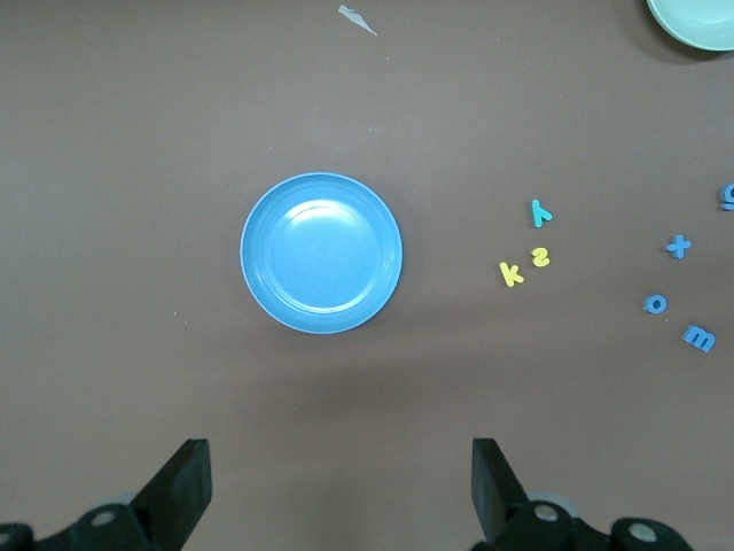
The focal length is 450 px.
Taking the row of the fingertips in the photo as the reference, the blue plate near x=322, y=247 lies above it.
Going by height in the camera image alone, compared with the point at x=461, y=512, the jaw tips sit higher.
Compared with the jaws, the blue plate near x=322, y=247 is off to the left.
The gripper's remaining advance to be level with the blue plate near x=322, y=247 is 16 inches.
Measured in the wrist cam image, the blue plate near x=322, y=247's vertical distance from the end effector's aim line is 3 inches up.
